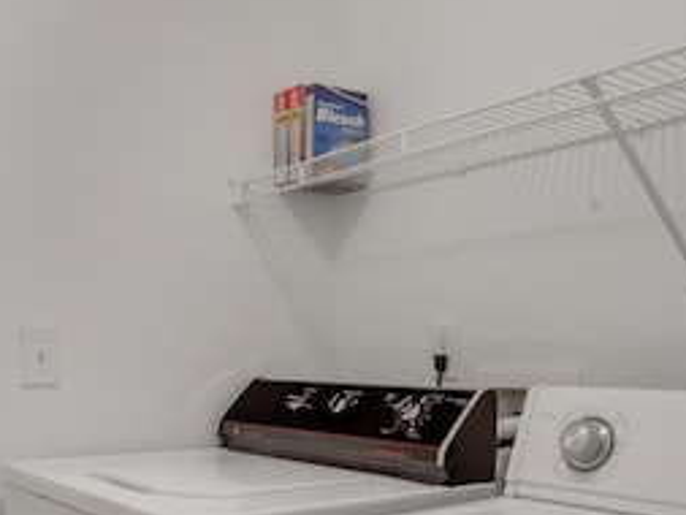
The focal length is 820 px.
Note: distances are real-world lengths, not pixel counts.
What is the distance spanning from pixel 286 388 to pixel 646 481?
0.88 meters

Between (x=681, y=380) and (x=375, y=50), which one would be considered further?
(x=375, y=50)

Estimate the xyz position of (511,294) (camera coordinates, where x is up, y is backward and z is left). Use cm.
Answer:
(-9, -182, -36)

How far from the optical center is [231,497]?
123cm

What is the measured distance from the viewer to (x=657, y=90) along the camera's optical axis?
1312 millimetres

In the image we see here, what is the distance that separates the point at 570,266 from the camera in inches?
67.7

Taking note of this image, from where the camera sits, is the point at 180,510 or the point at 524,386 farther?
the point at 524,386

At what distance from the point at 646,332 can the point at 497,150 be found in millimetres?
539

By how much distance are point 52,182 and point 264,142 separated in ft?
1.95

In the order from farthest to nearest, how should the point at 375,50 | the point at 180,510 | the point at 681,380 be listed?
the point at 375,50
the point at 681,380
the point at 180,510

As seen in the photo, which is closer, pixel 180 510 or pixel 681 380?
pixel 180 510

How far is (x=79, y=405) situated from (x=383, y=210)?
3.00 feet

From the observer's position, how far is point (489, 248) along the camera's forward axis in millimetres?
1881

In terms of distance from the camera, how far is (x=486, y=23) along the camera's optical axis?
1949 mm

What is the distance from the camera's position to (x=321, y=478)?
4.76 feet

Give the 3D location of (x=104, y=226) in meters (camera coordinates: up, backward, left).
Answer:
(0.07, -1.87, 0.55)

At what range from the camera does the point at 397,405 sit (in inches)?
60.6

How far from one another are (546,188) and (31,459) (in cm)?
123

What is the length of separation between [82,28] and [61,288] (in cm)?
59

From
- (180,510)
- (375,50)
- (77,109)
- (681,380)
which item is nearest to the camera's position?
(180,510)

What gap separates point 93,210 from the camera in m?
1.86

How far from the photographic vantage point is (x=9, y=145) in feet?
5.74

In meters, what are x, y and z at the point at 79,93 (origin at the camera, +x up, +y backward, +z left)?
(0.36, -1.87, 0.60)
